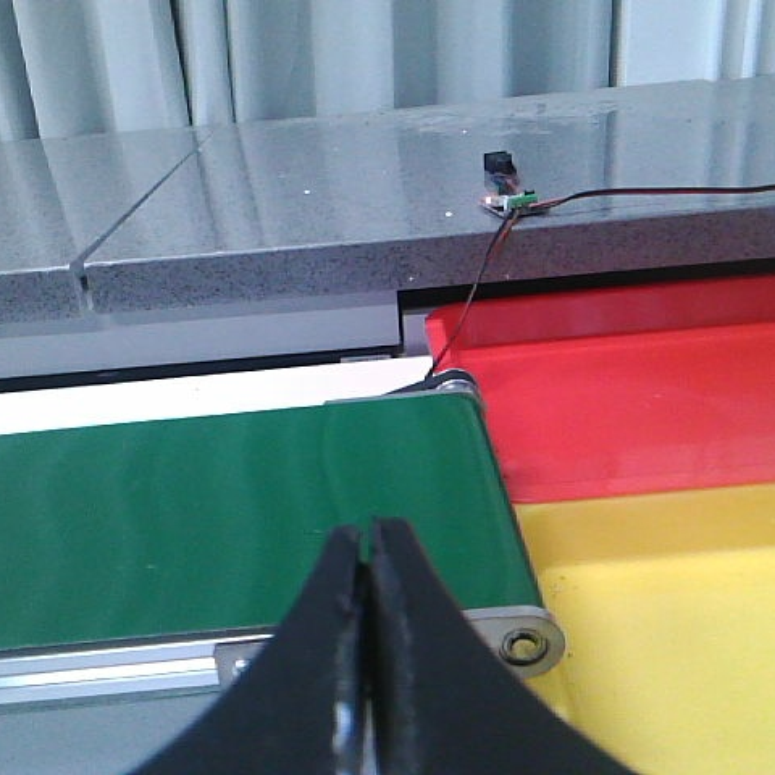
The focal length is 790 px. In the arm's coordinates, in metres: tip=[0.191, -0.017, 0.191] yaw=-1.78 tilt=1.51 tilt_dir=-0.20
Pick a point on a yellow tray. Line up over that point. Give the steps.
Yellow tray: at (724, 632)
Spot straight below the gripper: below the picture
Offset right in the picture ≈ 0.129 m
Offset up in the picture ≈ 0.166 m
Picture right, in the arm's axes = (cos(yaw), sin(yaw)) = (cos(-1.78), sin(-1.78)) = (-0.208, -0.978)
Picture up, in the arm's axes = (-sin(yaw), cos(yaw)) = (0.978, -0.208)
Move = offset right × picture right + offset up × picture up = 0.129 × (-0.208, -0.978) + 0.166 × (0.978, -0.208) = (0.136, -0.161) m
Goal = tip + move = (0.191, -0.017) + (0.136, -0.161) = (0.327, -0.178) m
Length of the move = √(0.136² + (-0.161)²) = 0.211 m
Lined up to begin with (within 0.02 m)? 0.211 ≥ 0.02, so no
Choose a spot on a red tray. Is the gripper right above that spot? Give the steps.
Red tray: at (691, 396)
Spot straight below the gripper: below the picture
Offset right in the picture ≈ 0.190 m
Offset up in the picture ≈ 0.370 m
Picture right, in the arm's axes = (cos(yaw), sin(yaw)) = (cos(-1.78), sin(-1.78)) = (-0.208, -0.978)
Picture up, in the arm's axes = (-sin(yaw), cos(yaw)) = (0.978, -0.208)
Move = offset right × picture right + offset up × picture up = 0.190 × (-0.208, -0.978) + 0.370 × (0.978, -0.208) = (0.322, -0.263) m
Goal = tip + move = (0.191, -0.017) + (0.322, -0.263) = (0.513, -0.280) m
Length of the move = √(0.322² + (-0.263)²) = 0.416 m
Lined up (within 0.02 m)? 0.416 ≥ 0.02, so no
